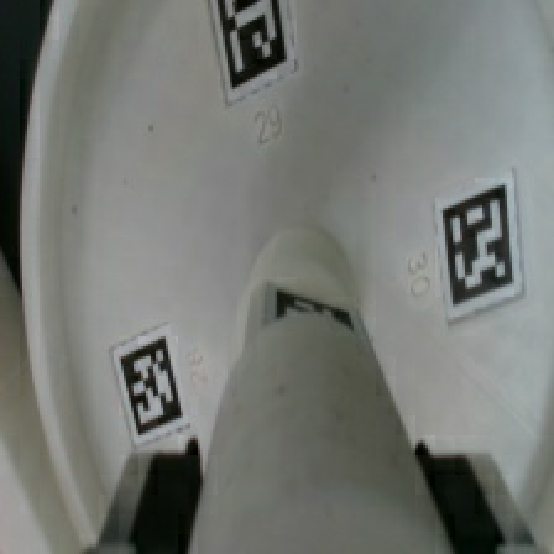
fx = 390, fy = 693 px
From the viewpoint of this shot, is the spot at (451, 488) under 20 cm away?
yes
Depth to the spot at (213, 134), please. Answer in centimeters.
13.4 cm
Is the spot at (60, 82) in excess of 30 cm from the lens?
no
